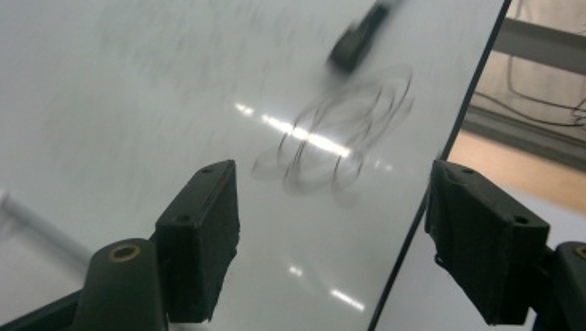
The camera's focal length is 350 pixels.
Give the pixel coordinates of the scribble.
Answer: (340, 135)
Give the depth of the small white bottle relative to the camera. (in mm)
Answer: This image doesn't seem to have a small white bottle in it.
Report the depth value at the surface at (540, 27). (in mm)
Answer: Around 1318 millimeters.
Range to the blurred marker? (in mm)
Answer: Around 203 millimeters.
